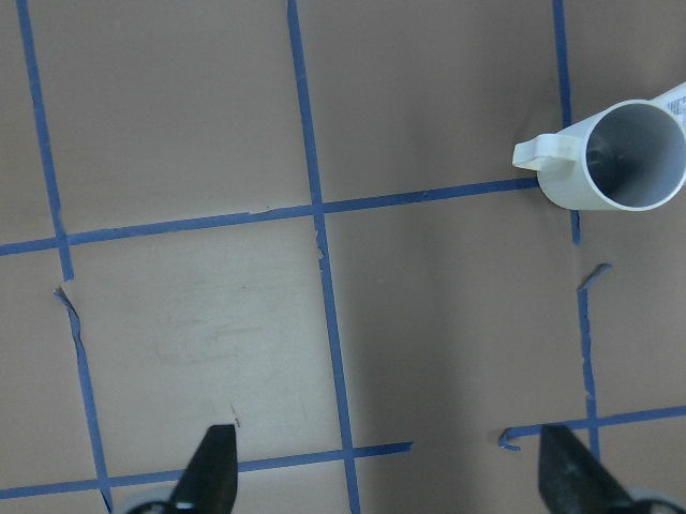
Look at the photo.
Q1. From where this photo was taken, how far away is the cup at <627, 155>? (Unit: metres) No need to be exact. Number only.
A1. 0.44

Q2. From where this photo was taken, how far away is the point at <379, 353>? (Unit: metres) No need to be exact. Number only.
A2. 0.48

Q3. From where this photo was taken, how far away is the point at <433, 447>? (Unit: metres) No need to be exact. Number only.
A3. 0.49

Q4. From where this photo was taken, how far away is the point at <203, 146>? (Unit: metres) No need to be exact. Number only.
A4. 0.46

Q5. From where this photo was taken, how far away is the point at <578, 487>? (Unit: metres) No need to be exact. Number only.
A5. 0.12

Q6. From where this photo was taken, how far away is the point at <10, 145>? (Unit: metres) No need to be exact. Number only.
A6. 0.45

